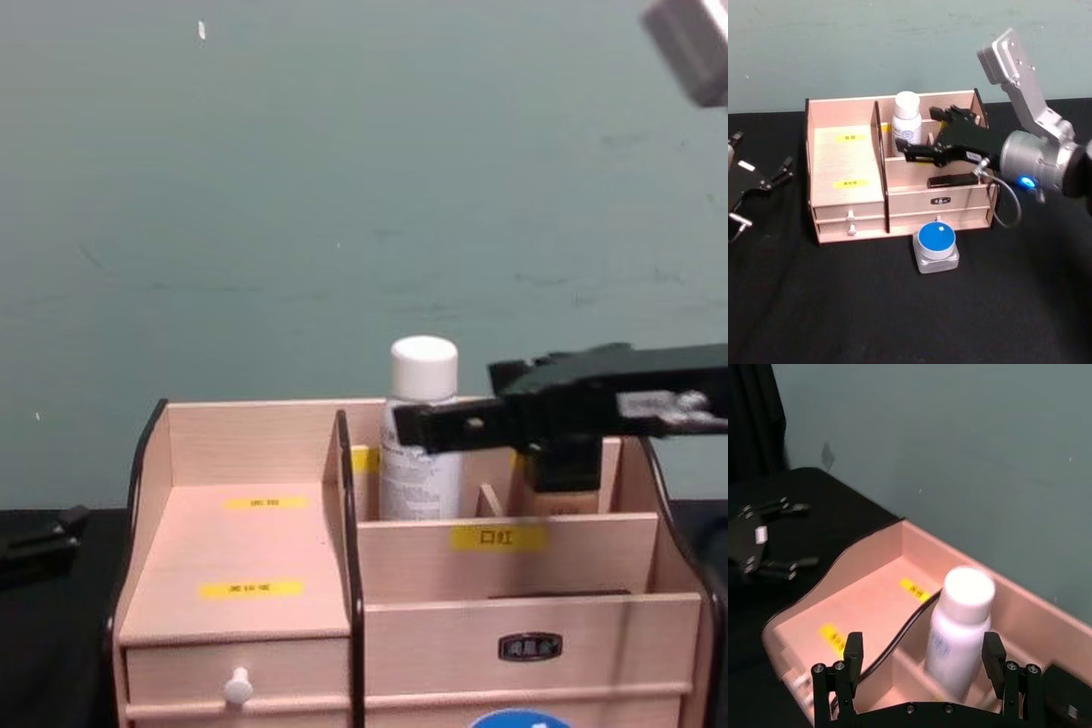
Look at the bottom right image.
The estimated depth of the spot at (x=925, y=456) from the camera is 0.519 m.
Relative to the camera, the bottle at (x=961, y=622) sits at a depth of 0.200 m.
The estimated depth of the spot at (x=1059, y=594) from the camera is 0.430 m.
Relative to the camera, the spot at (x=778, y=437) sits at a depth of 0.914 m.
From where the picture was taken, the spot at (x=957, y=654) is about 0.212 m away.
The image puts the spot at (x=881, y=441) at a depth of 0.591 m.
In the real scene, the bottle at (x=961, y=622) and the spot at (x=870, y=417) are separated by 0.508 m, point to point.
